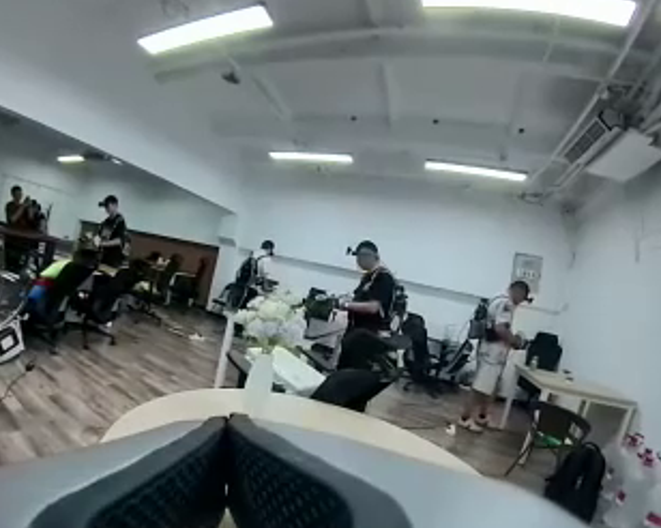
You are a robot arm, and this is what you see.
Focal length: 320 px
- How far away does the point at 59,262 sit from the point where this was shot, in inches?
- The point at 59,262 sits about 74.7 in away.
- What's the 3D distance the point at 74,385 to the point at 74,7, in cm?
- That's roughly 347.2 cm.
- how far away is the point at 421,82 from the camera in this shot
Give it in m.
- Maybe 3.193 m.
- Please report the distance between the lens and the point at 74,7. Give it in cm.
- About 194.4 cm from the camera.
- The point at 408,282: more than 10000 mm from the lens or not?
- No.
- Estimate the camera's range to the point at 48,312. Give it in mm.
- 1924 mm.
